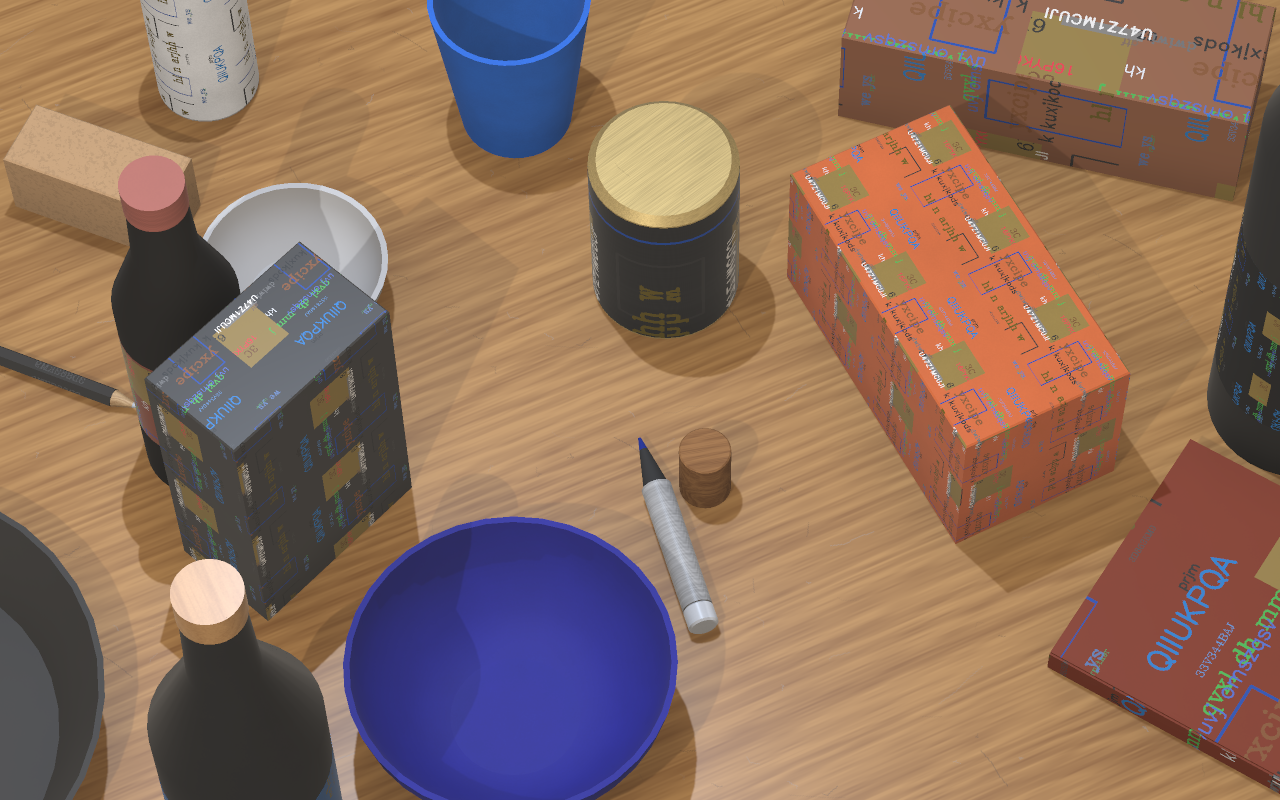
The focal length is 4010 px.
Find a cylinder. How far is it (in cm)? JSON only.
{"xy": [705, 468], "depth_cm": 193.7}
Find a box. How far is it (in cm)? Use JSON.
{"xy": [79, 172], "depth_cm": 202.1}
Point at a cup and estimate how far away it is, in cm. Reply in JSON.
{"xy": [514, 90], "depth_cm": 200.7}
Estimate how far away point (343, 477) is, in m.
1.905
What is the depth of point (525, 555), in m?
1.912
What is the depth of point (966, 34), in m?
2.025
